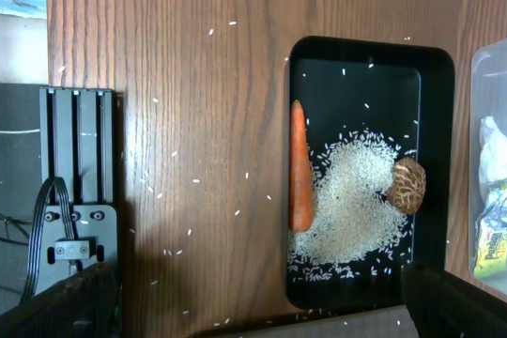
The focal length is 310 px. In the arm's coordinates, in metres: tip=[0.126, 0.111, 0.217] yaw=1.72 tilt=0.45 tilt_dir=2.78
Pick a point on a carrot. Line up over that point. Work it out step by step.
Carrot: at (301, 201)
Where the gripper would land: (208, 186)
Error right in the image: about 0.092 m
Error up in the image: about -0.013 m
Image right, in the arm's axes = (cos(yaw), sin(yaw)) = (cos(1.72), sin(1.72)) = (-0.149, 0.989)
Image up, in the arm's axes = (-sin(yaw), cos(yaw)) = (-0.989, -0.149)
Move = error right * image right + error up * image up = 0.092 * (-0.149, 0.989) + (-0.013) * (-0.989, -0.149) = (-0.001, 0.093) m
Target = tip + move = (0.126, 0.111) + (-0.001, 0.093) = (0.125, 0.204) m
Distance to move = sqrt((-0.001)^2 + 0.093^2) = 0.093 m
Already lined up (within 0.02 m)? 0.093 >= 0.02, so no
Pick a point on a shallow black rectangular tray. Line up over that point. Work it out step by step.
Shallow black rectangular tray: at (398, 76)
Where the gripper would land: (208, 186)
Error right in the image: about 0.215 m
Error up in the image: about 0.125 m
Image right, in the arm's axes = (cos(yaw), sin(yaw)) = (cos(1.72), sin(1.72)) = (-0.149, 0.989)
Image up, in the arm's axes = (-sin(yaw), cos(yaw)) = (-0.989, -0.149)
Move = error right * image right + error up * image up = 0.215 * (-0.149, 0.989) + 0.125 * (-0.989, -0.149) = (-0.156, 0.194) m
Target = tip + move = (0.126, 0.111) + (-0.156, 0.194) = (-0.030, 0.305) m
Distance to move = sqrt((-0.156)^2 + 0.194^2) = 0.249 m
Already lined up (within 0.02 m)? 0.249 >= 0.02, so no
